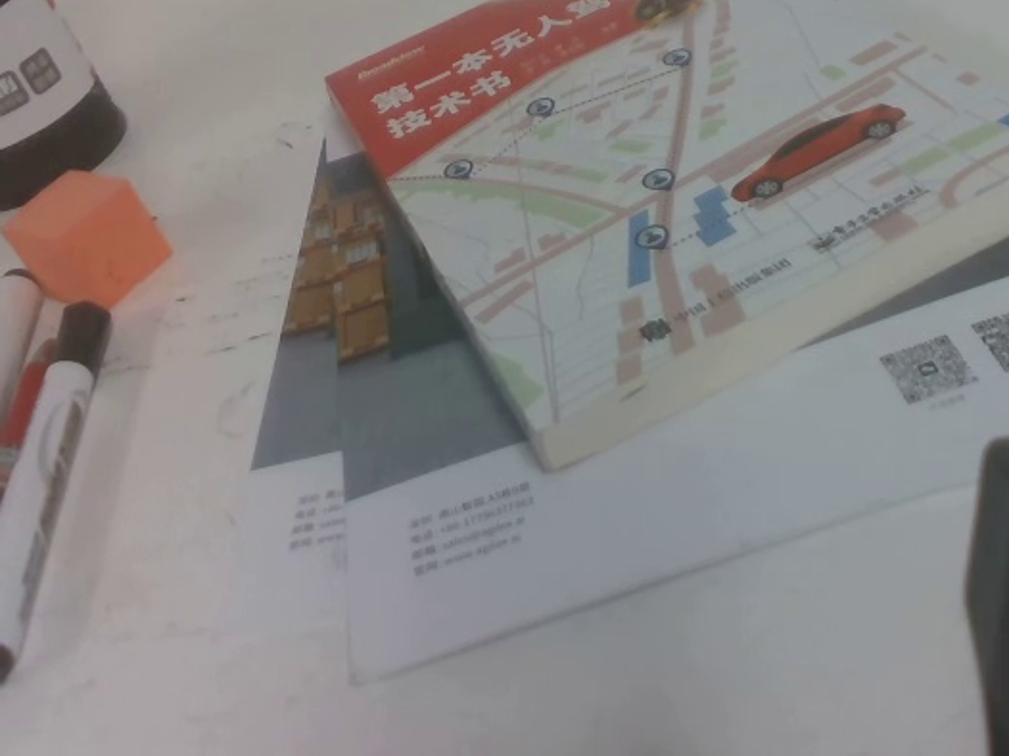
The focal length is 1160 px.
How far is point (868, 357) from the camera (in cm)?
32.3
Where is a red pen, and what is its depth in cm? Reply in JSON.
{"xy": [31, 380], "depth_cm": 39.8}
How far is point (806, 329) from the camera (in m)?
0.330
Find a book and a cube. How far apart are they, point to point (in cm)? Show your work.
Book: pixel (662, 165), depth ≈ 39.3 cm
Cube: pixel (87, 238), depth ≈ 42.5 cm
Difference across the image ≈ 20.9 cm
Depth difference = 42.5 - 39.3 = 3.2 cm
Distance = √(difference across the image² + depth difference²) = √(20.9² + 3.2²) = 21.1 cm
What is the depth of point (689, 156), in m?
0.394
